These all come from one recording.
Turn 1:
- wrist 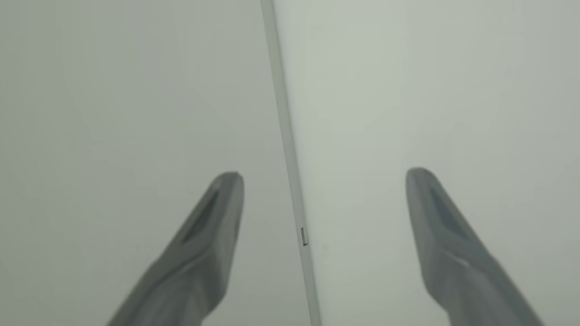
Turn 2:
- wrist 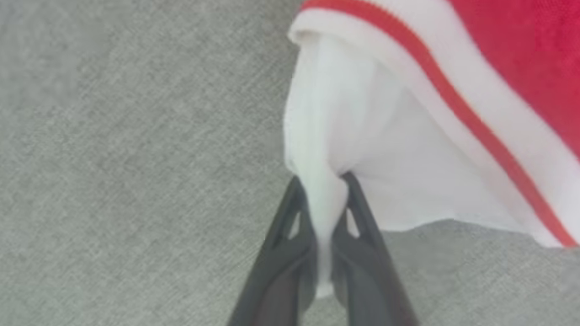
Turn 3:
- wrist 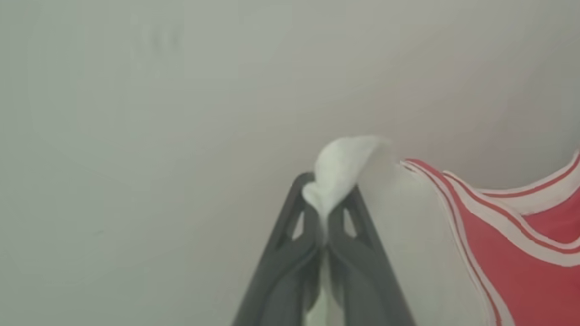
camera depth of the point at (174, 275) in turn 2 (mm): 169
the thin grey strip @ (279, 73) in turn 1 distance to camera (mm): 775
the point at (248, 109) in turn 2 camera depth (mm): 145
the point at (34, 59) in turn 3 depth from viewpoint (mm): 276
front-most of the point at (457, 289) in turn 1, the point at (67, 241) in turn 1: point at (457, 289) in turn 1
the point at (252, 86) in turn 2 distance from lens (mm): 143
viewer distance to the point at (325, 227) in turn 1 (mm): 788
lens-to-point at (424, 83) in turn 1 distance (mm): 617
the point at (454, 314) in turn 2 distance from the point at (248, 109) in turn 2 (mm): 107
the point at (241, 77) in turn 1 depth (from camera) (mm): 694
